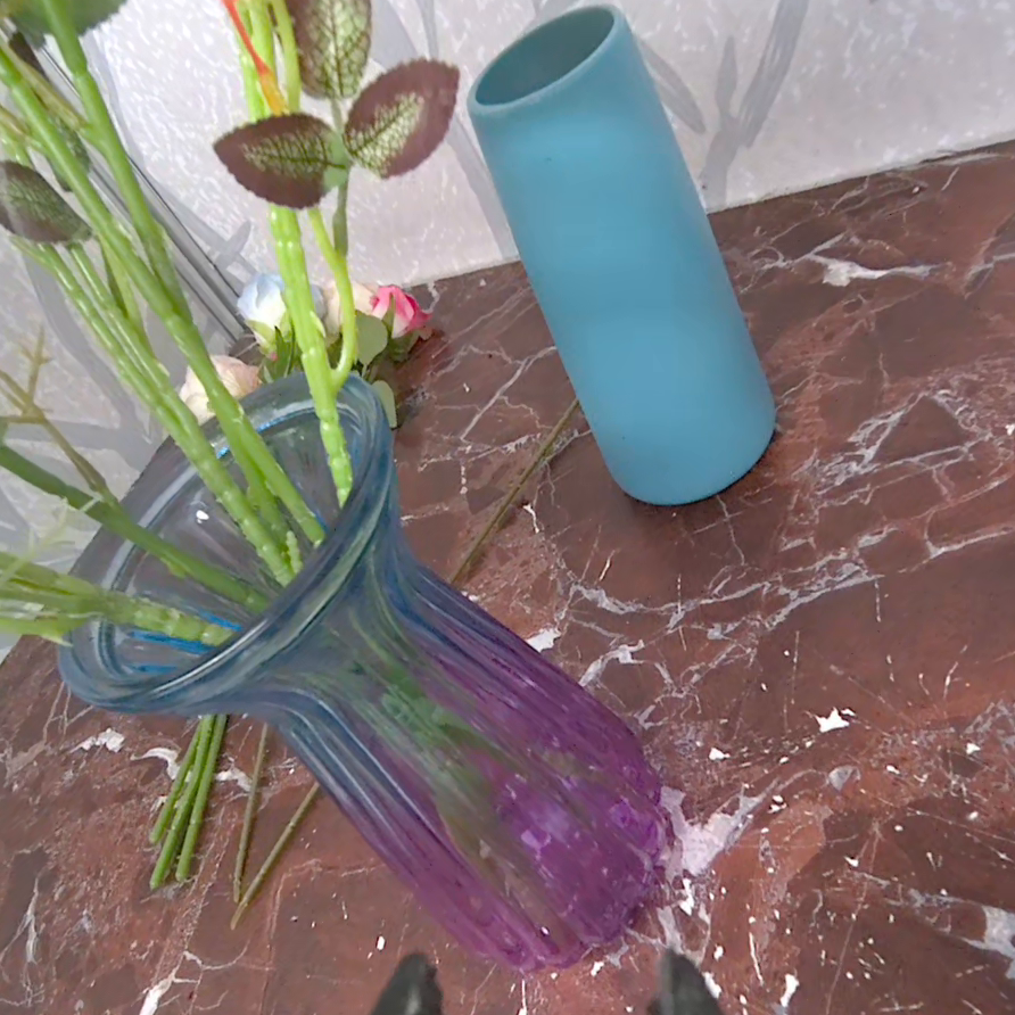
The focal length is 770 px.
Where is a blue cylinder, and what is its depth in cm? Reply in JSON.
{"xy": [622, 264], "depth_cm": 33.3}
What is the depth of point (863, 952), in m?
0.272
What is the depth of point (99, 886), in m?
0.464
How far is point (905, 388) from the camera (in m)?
0.415
